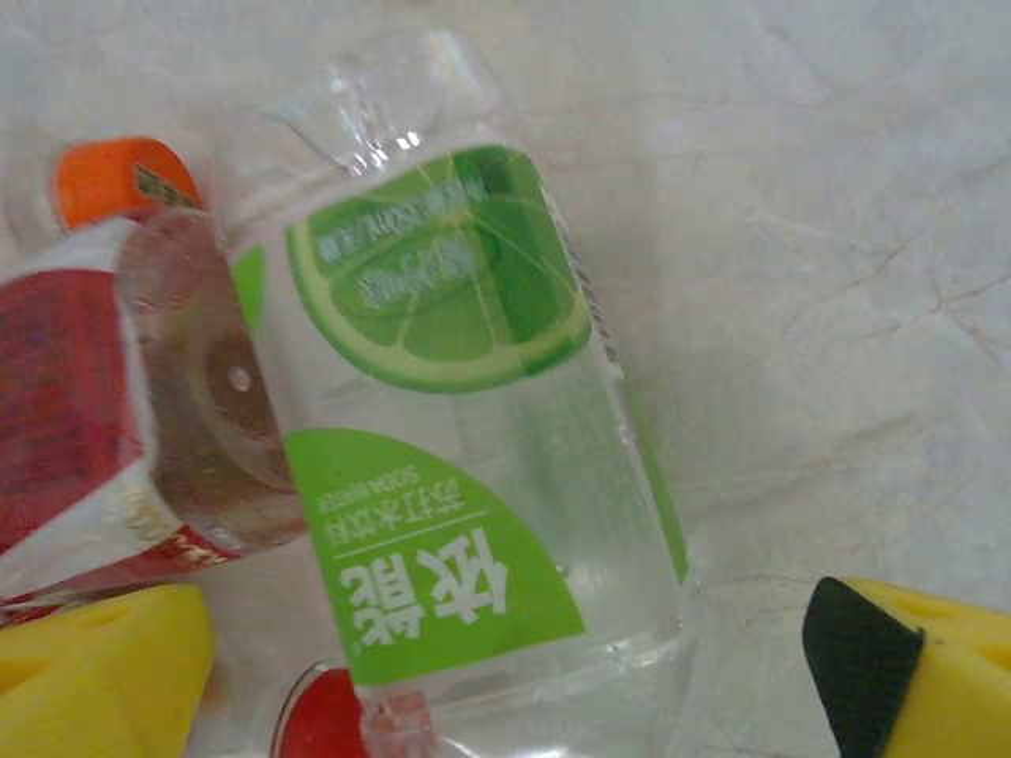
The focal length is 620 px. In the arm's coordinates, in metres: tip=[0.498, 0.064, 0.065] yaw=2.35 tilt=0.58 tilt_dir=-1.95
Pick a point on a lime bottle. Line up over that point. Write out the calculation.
Lime bottle: at (460, 476)
Going straight down, the gripper lands at: (507, 615)
Gap right in the picture ≈ -0.004 m
Gap up in the picture ≈ 0.021 m
Picture right, in the arm's axes = (cos(yaw), sin(yaw)) = (cos(2.35), sin(2.35)) = (-0.703, 0.711)
Picture up, in the arm's axes = (-sin(yaw), cos(yaw)) = (-0.711, -0.703)
Move = gap right × picture right + gap up × picture up = -0.004 × (-0.703, 0.711) + 0.021 × (-0.711, -0.703) = (-0.012, -0.018) m
Target = tip + move = (0.498, 0.064) + (-0.012, -0.018) = (0.486, 0.046) m
Length of the move = √((-0.012)² + (-0.018)²) = 0.022 m
Lined up to begin with (within 0.02 m)? 0.022 ≥ 0.02, so no
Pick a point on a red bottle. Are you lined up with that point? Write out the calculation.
Red bottle: at (95, 411)
Going straight down, the gripper lands at: (507, 615)
Gap right in the picture ≈ -0.062 m
Gap up in the picture ≈ 0.031 m
Picture right, in the arm's axes = (cos(yaw), sin(yaw)) = (cos(2.35), sin(2.35)) = (-0.703, 0.711)
Picture up, in the arm's axes = (-sin(yaw), cos(yaw)) = (-0.711, -0.703)
Move = gap right × picture right + gap up × picture up = -0.062 × (-0.703, 0.711) + 0.031 × (-0.711, -0.703) = (0.022, -0.066) m
Target = tip + move = (0.498, 0.064) + (0.022, -0.066) = (0.520, -0.002) m
Length of the move = √(0.022² + (-0.066)²) = 0.070 m
Lined up (within 0.02 m)? 0.070 ≥ 0.02, so no
